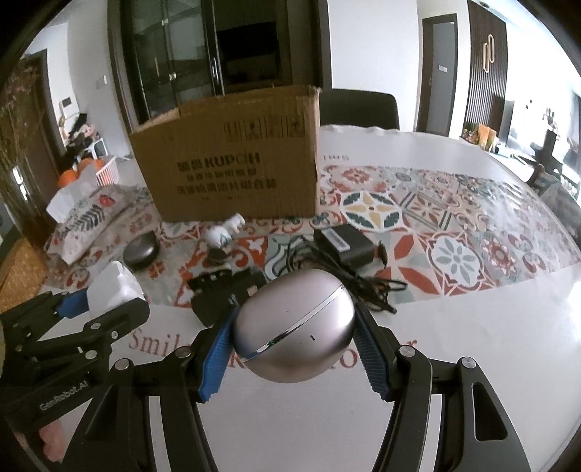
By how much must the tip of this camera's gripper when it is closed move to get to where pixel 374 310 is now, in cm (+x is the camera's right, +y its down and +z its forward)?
(7.1, 1.8, 5.9)

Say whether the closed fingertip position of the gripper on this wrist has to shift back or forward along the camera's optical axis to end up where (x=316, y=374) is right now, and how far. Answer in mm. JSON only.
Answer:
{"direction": "back", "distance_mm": 38}

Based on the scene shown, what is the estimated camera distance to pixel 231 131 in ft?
0.661

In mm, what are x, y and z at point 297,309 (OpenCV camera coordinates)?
(2, 26, 94)

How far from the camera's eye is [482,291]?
0.184m

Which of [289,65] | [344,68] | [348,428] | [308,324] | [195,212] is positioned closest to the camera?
[308,324]

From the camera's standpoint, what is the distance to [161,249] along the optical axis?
265 mm

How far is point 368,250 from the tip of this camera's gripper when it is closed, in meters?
0.107

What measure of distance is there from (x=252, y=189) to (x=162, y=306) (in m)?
0.167

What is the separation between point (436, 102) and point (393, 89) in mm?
2216

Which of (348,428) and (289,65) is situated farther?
(289,65)

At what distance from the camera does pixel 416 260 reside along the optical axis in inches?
8.80

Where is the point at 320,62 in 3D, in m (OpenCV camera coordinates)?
(0.163, -1.177, 1.033)

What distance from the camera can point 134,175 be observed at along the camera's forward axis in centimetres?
49.1

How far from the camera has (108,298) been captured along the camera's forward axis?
10.8cm

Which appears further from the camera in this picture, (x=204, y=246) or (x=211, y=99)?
(x=211, y=99)

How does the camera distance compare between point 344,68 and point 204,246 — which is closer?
point 204,246

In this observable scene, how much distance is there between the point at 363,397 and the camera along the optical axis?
13.7 centimetres

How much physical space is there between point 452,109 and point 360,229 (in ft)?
9.862

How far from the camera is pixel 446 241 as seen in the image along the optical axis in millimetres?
240

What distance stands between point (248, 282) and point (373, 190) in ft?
0.803

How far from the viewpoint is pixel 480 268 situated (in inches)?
8.04

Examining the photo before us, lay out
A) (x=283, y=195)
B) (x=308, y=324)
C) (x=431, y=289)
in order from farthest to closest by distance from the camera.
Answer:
(x=283, y=195)
(x=431, y=289)
(x=308, y=324)

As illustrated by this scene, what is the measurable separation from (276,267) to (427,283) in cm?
16.0

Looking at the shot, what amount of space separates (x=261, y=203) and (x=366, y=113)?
69.2 centimetres

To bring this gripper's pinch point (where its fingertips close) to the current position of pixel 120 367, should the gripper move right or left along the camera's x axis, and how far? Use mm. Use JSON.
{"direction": "left", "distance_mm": 67}

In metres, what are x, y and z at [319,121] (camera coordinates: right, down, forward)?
(0.027, -0.138, 0.211)
